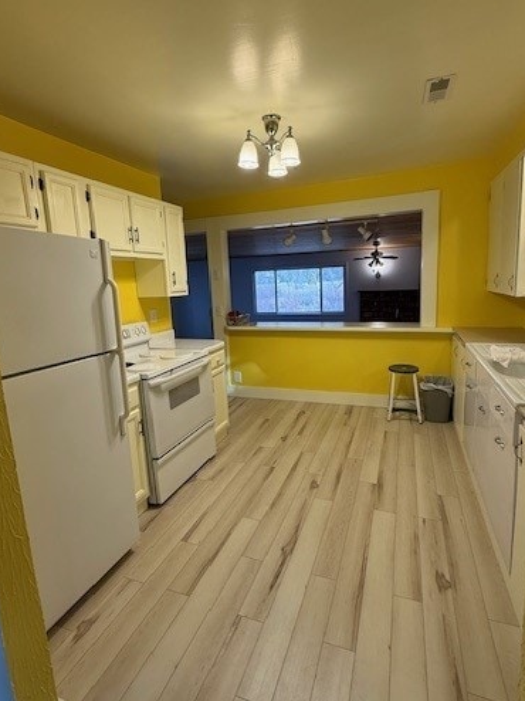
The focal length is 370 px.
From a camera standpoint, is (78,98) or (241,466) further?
(241,466)

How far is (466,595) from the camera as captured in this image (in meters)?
1.66

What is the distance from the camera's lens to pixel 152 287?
3.14 meters

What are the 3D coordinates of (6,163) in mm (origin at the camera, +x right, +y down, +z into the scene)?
(-1296, -948, 1855)

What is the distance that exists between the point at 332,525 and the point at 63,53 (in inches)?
106

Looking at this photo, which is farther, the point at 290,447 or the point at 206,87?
the point at 290,447

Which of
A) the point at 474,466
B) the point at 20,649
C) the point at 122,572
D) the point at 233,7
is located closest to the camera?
the point at 20,649

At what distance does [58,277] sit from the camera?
1540mm

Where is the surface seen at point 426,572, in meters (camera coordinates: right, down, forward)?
(0.79, 1.07, 1.80)

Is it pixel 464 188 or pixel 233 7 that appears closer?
pixel 233 7

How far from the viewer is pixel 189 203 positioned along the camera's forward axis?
4455 mm

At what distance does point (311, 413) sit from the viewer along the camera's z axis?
3979 millimetres

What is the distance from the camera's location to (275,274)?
847cm

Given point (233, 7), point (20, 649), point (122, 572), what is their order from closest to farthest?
point (20, 649) < point (233, 7) < point (122, 572)

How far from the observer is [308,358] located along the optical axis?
429cm

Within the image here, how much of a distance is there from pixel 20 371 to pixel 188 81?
1.58 meters

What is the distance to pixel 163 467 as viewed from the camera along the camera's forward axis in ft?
7.93

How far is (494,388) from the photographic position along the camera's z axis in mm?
1870

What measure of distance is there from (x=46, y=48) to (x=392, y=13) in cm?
144

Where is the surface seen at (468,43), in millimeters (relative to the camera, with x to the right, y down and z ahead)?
(930, -1383, 1604)

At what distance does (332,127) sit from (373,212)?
4.54 ft

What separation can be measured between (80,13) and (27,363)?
1.33 m

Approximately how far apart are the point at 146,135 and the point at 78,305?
4.84 ft
